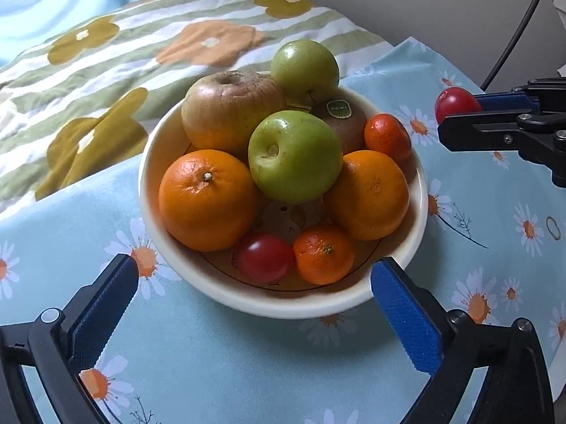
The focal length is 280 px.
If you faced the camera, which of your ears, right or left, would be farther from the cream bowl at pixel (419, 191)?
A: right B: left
A
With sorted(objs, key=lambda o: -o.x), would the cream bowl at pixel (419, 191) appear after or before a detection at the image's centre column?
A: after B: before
B
